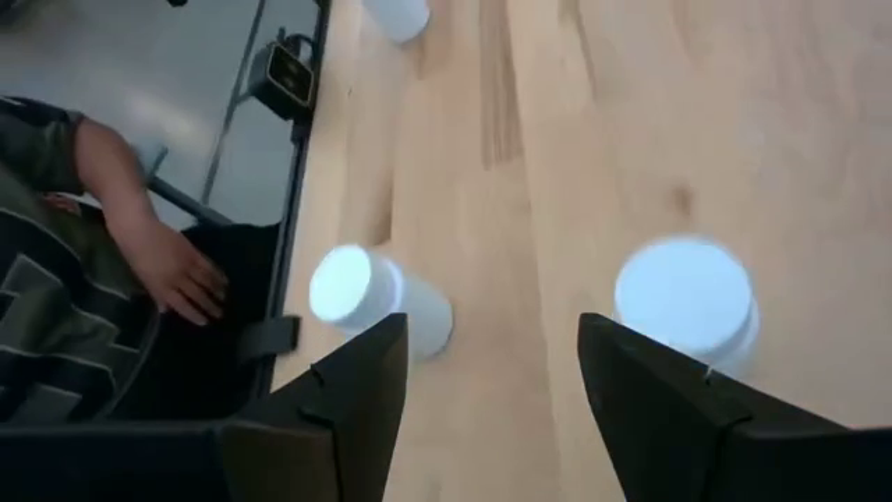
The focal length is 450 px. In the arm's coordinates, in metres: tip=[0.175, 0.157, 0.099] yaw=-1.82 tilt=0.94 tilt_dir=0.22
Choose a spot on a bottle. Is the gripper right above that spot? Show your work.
Bottle: pixel (371, 301)
Where the gripper would land: (609, 391)
Offset right in the picture ≈ -0.084 m
Offset up in the picture ≈ 0.038 m
Picture right, in the arm's axes = (cos(yaw), sin(yaw)) = (cos(-1.82), sin(-1.82)) = (-0.247, -0.969)
Picture up, in the arm's axes = (-sin(yaw), cos(yaw)) = (0.969, -0.247)
Move = offset right * picture right + offset up * picture up = -0.084 * (-0.247, -0.969) + 0.038 * (0.969, -0.247) = (0.058, 0.072) m
Target = tip + move = (0.175, 0.157) + (0.058, 0.072) = (0.233, 0.229) m
Distance to move = sqrt(0.058^2 + 0.072^2) = 0.092 m
Lined up (within 0.02 m)? 0.092 >= 0.02, so no
